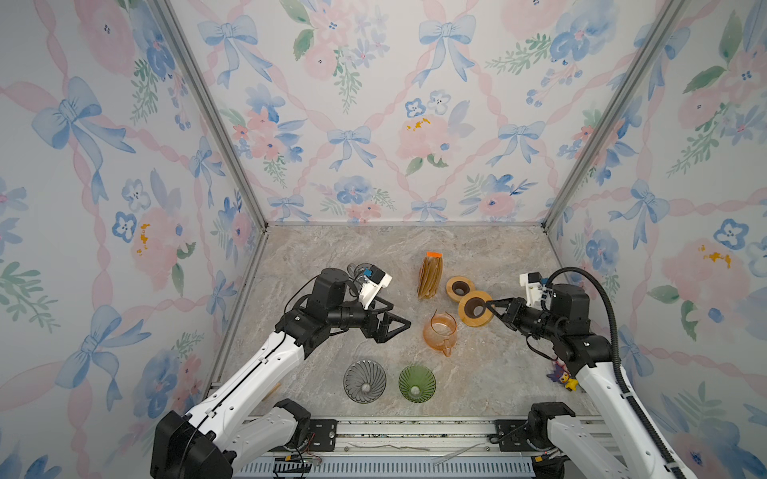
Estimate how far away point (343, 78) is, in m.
0.863
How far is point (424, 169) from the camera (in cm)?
109.0
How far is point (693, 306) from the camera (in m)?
0.668
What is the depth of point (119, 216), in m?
0.588
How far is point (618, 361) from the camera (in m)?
0.513
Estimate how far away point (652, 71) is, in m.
0.801
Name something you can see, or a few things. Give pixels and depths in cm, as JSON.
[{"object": "orange glass carafe", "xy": [438, 336], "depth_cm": 95.2}, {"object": "green glass dripper", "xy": [416, 384], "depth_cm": 82.1}, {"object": "aluminium mounting rail", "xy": [329, 438], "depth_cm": 74.8}, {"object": "grey glass dripper", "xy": [365, 381], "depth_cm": 82.3}]
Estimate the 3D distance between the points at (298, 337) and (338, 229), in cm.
74.7
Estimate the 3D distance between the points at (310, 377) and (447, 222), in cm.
81.2
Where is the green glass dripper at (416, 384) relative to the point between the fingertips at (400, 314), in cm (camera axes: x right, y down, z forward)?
5.0, 21.4, 10.7
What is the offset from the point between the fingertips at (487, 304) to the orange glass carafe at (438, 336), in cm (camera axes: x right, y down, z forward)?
-10.0, 13.0, 17.6
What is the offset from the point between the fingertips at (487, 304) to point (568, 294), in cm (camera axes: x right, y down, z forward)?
9.5, -5.2, -18.9
